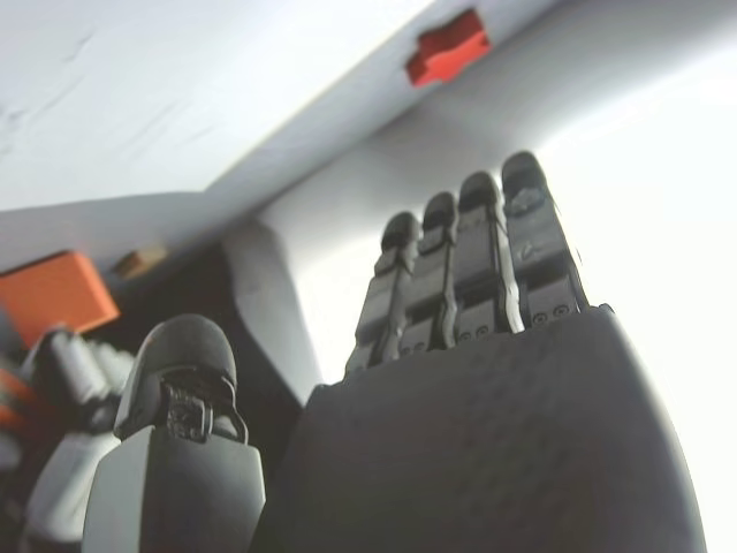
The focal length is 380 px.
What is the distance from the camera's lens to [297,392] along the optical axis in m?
0.56

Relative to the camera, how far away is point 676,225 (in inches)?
12.47

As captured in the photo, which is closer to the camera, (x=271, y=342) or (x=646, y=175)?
(x=646, y=175)

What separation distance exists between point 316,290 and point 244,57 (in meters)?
0.34

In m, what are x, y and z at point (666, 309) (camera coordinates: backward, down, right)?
(-0.346, 0.014, 0.249)

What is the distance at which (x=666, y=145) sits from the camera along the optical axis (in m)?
0.30

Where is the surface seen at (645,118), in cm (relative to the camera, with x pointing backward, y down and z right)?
(-29.2, -13.7, 19.5)

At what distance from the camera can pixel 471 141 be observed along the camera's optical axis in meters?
0.36

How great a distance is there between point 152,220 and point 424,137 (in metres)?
0.26

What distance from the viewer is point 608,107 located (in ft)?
0.98

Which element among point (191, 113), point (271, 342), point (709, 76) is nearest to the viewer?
point (191, 113)

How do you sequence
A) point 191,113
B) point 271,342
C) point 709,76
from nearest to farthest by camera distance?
point 191,113, point 709,76, point 271,342

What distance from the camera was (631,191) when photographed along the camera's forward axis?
32.1 cm

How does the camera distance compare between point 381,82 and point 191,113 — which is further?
point 381,82

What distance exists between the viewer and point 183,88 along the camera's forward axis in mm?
171

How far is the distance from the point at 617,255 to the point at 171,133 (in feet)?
1.18

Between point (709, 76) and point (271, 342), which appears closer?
point (709, 76)

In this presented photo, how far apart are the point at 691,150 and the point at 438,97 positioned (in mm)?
214

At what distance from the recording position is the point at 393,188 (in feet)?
1.35

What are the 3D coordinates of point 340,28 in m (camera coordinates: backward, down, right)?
(-0.182, -0.128, -0.026)

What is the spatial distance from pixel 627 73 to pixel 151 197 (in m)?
0.37

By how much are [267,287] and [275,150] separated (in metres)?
0.25

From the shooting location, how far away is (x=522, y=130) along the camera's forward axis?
333 mm
